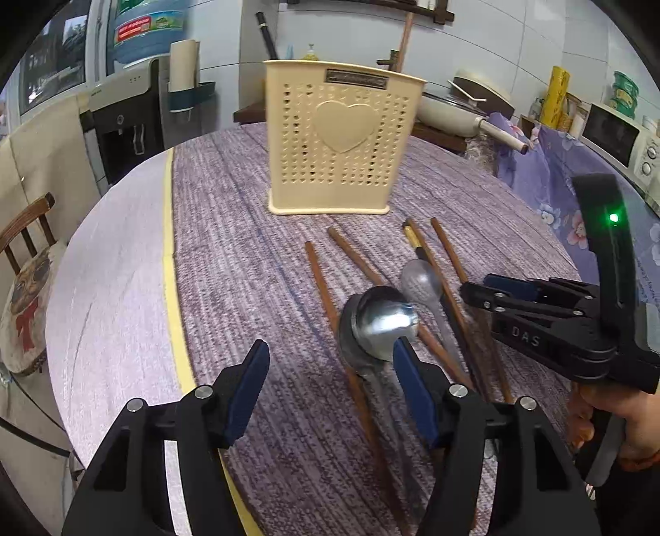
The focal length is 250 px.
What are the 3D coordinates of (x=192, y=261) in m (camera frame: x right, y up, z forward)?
(-0.120, 0.014, 0.196)

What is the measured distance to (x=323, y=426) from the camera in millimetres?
123

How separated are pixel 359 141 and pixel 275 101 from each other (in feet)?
0.274

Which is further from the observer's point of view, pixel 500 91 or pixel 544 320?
pixel 500 91

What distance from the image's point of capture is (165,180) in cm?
29.0

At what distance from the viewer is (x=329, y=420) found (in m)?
0.126

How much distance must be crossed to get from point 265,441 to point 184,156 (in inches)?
17.56

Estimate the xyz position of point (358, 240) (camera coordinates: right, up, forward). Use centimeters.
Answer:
(2.6, 3.4, 23.5)

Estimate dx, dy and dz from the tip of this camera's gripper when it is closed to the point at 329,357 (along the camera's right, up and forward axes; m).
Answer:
(-0.001, -0.016, 0.023)

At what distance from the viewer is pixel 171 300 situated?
16.6 cm

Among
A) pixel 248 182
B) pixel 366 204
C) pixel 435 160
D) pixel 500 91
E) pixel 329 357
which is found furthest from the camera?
pixel 500 91

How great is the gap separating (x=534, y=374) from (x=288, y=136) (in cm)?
29.2

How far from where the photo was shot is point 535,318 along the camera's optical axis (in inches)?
4.19

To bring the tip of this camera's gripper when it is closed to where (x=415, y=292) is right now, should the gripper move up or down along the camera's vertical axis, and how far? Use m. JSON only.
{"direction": "up", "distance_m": 0.023}

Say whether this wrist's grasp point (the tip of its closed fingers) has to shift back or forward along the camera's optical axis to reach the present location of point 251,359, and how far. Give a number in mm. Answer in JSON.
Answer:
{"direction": "back", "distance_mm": 33}

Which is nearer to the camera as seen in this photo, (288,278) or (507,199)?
(288,278)

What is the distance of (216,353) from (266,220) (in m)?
0.144

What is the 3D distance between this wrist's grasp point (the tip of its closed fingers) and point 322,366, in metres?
0.028

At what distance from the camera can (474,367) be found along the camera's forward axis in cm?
15.2

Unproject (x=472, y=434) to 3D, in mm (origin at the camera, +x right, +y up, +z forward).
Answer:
(38, -42, 51)

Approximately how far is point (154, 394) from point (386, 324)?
154 mm

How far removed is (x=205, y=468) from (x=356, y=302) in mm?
130

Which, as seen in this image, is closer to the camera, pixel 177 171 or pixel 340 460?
pixel 340 460

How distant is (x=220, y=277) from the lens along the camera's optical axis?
188 millimetres

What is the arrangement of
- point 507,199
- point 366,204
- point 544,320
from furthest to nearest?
point 507,199, point 366,204, point 544,320

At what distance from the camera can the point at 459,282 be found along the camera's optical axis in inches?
8.34

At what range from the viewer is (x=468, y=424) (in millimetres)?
54
